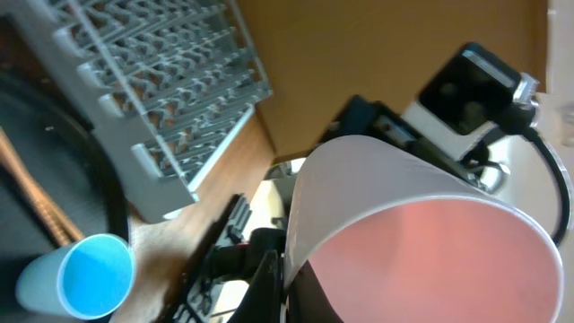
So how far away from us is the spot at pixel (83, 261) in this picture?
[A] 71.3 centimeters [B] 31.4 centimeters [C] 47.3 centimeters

[B]

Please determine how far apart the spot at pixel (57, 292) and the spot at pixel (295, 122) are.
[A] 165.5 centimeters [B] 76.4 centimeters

[B]

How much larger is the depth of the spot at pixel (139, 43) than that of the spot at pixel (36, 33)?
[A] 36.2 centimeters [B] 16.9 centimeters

[B]

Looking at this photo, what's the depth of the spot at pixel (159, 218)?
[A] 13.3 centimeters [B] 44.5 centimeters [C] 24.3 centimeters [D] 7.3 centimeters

[B]

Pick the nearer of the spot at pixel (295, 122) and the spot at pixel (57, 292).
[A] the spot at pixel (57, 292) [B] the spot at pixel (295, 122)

[A]

